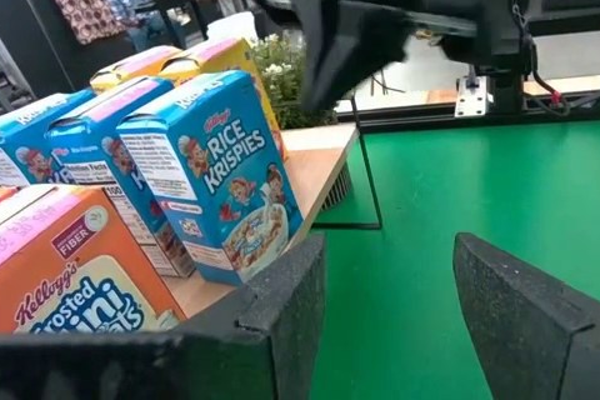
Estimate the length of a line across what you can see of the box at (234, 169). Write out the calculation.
Actual size ≈ 8.5 cm
Edges: (164, 211), (278, 144)
Size in pixels = √((278 − 164)² + (211 − 144)²) = 132 px
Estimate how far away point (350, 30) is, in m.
0.26
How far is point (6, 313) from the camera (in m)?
0.12
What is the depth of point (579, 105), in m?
0.62
